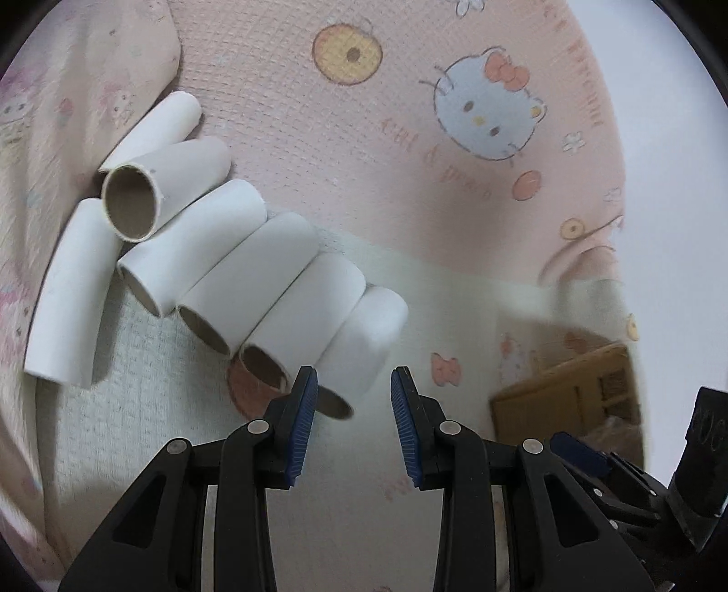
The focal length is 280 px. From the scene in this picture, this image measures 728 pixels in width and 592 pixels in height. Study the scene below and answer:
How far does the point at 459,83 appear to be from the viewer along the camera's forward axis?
0.22 metres

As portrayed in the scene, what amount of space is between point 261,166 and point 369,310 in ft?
0.52

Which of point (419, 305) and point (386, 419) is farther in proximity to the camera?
point (419, 305)

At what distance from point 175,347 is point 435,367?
238 millimetres

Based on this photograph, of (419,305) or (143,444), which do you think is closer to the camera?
(143,444)

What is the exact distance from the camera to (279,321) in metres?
0.15

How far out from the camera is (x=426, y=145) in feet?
0.92

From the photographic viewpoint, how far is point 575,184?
0.37 m

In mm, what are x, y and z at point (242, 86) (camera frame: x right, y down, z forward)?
(-98, -183, 170)

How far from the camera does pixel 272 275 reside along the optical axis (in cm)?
16.0

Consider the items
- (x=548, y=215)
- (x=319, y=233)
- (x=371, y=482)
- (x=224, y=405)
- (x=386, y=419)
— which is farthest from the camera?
(x=548, y=215)

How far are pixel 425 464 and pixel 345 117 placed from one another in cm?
27.3

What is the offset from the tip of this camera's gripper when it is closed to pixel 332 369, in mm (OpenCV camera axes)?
(-15, 6, 33)

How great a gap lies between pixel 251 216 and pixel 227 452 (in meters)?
0.14

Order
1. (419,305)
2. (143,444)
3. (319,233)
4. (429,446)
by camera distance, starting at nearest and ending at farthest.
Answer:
(429,446)
(143,444)
(319,233)
(419,305)

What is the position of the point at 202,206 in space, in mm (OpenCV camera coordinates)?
(-93, -57, 140)

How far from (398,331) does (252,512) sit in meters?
0.18

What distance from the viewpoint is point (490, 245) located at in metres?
0.43

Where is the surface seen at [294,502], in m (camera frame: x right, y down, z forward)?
(-0.042, 0.129, 0.143)

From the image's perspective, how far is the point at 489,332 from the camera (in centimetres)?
38.5

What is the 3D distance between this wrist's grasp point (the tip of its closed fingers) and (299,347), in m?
0.04

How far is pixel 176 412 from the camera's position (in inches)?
4.94

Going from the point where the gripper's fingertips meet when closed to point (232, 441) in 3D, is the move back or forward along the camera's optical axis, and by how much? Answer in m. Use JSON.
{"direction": "back", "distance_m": 0.062}

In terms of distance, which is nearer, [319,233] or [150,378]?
[150,378]

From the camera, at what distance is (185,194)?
12.7 cm

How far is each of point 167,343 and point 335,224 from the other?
18.6cm

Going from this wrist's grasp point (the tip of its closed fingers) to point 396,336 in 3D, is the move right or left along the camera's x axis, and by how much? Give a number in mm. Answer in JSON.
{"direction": "right", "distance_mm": 29}
